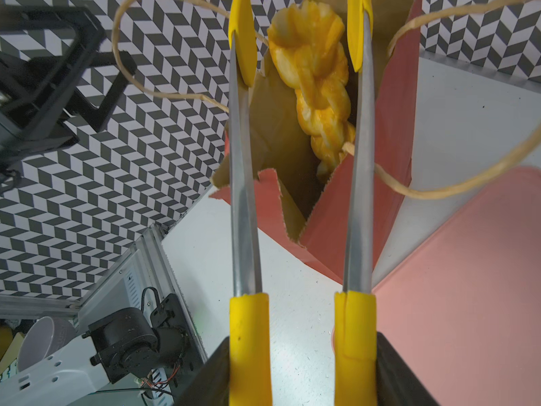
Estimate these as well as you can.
- How much does the wrist need to advance for the fingertips to be even with the pink tray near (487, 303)? Roughly is fine.
- Roughly 15cm
- How far should the hand move laterally to line up with the pink tray? Roughly is fine.
- 25cm right
- Tell me the distance between the camera and the braided loaf. Roughly is fine.
- Roughly 18cm
- How much should the hand move in the plane at right angles to the fingers to point right at the braided loaf? Roughly is fine.
- 1cm right, 13cm up
